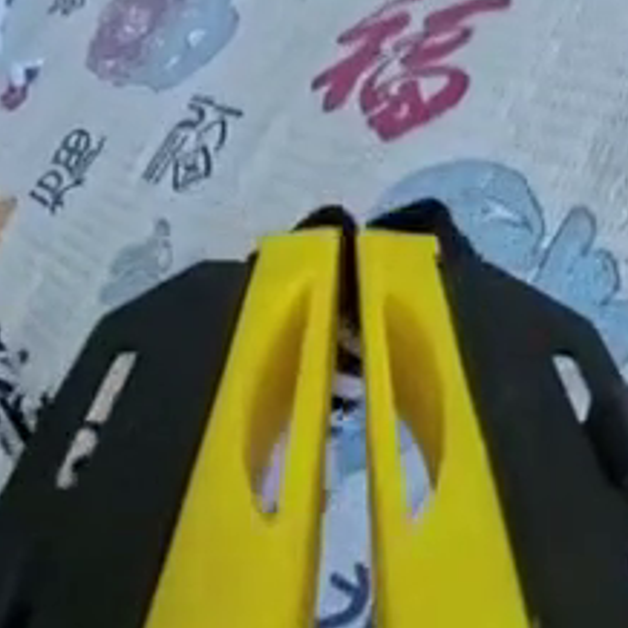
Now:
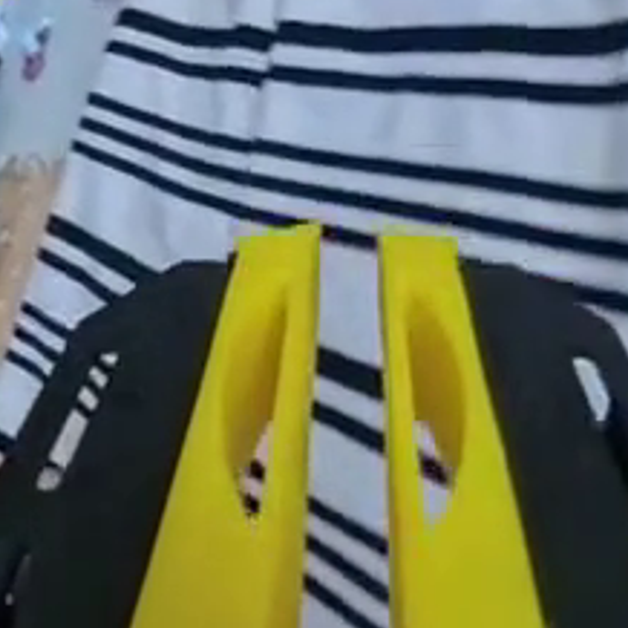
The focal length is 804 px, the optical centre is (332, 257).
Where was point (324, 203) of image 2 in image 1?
hidden
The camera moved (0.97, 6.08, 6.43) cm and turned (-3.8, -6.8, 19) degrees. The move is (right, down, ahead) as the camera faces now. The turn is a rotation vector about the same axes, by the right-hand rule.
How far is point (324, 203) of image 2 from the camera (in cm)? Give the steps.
Same point in image 1: hidden, so can't triangulate
Estimated depth ~ 34.7 cm
